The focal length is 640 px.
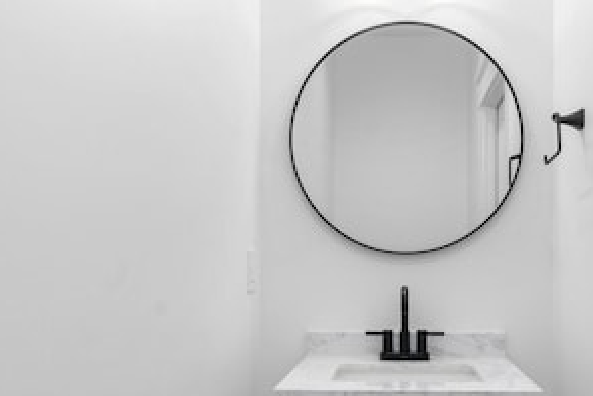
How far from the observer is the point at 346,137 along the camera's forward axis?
2021 mm

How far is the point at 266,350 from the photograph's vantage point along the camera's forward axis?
1.97 meters

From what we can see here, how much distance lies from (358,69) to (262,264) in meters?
0.67

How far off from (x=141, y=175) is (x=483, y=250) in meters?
1.17

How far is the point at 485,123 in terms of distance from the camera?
1965 millimetres

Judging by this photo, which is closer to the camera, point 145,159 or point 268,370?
point 145,159

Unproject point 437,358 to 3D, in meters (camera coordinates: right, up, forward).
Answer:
(0.43, -0.49, 1.86)

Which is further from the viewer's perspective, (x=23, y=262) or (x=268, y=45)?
(x=268, y=45)

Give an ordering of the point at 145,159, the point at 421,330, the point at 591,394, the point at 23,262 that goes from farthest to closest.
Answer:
the point at 421,330 → the point at 591,394 → the point at 145,159 → the point at 23,262

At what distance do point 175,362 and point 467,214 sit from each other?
1063 mm

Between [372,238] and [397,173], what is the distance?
0.21 m

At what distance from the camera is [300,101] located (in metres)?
2.04

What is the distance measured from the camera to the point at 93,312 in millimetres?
920

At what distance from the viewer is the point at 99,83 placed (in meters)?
0.98

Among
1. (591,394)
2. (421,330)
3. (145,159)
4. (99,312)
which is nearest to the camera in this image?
(99,312)

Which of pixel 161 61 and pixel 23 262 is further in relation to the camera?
pixel 161 61

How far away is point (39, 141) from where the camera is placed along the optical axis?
811 mm

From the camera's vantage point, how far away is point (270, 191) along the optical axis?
2.03 metres

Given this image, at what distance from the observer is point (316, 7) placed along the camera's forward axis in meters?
2.07

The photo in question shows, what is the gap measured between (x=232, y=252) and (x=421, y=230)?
61 centimetres

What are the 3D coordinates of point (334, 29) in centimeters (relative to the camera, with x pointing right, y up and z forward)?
(13, 51, 206)

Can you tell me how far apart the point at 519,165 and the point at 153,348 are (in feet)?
4.19

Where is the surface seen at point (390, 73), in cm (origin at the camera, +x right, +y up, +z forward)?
(30, 38, 202)
